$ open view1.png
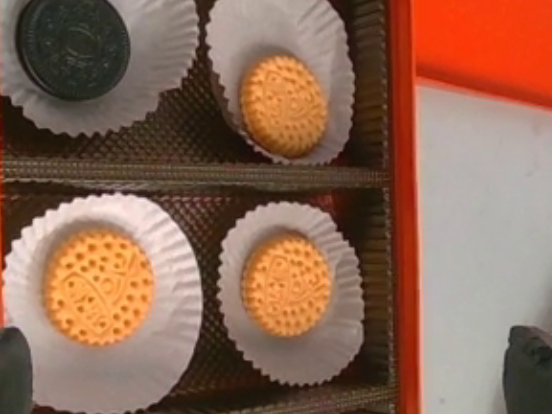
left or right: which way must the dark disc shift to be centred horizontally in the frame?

right

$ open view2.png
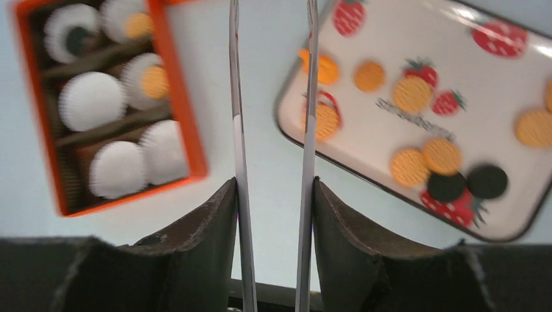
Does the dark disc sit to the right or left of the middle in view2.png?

right

